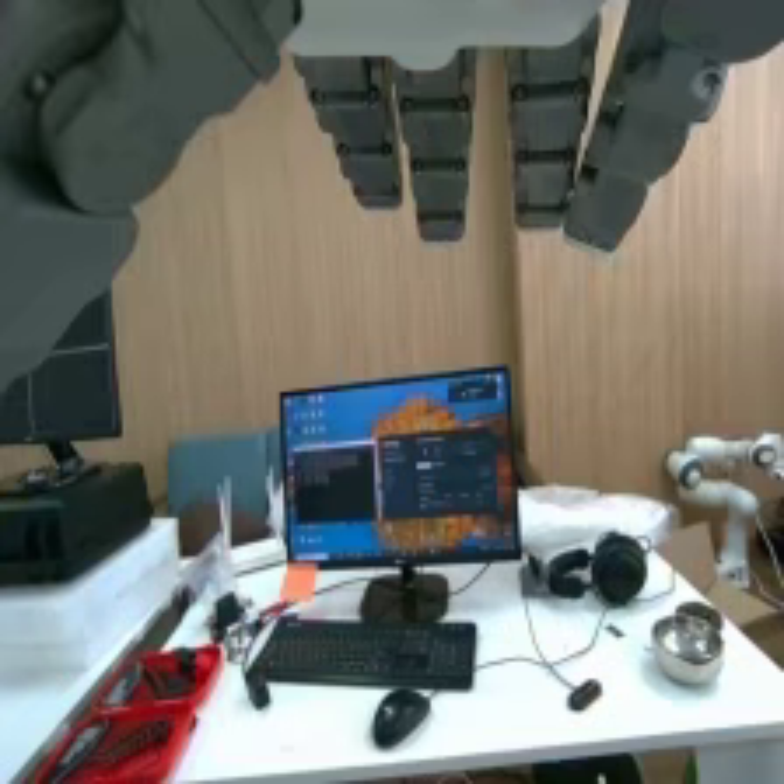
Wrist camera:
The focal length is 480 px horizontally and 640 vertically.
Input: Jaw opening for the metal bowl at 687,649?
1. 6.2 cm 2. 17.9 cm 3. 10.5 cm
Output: 3
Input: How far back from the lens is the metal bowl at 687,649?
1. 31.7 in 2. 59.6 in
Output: 1
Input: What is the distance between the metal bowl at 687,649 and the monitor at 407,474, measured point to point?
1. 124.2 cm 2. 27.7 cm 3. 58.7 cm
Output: 3
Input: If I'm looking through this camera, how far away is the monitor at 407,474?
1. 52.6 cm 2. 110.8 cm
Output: 2
